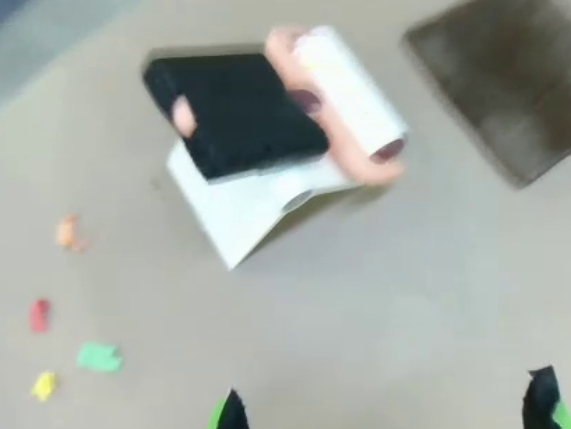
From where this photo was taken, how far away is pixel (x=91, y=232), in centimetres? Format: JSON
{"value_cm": 39.8}
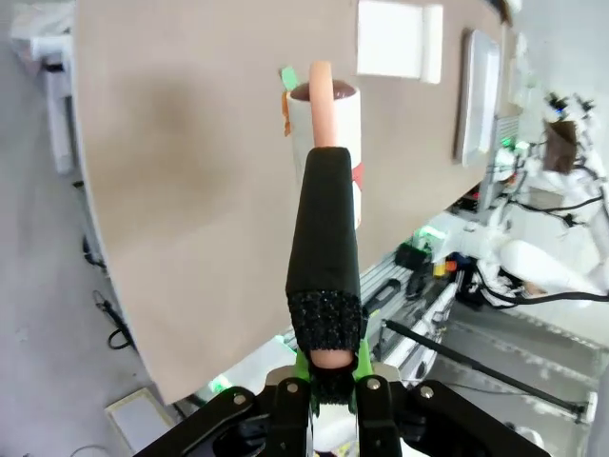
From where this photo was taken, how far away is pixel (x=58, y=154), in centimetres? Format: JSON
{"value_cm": 82.2}
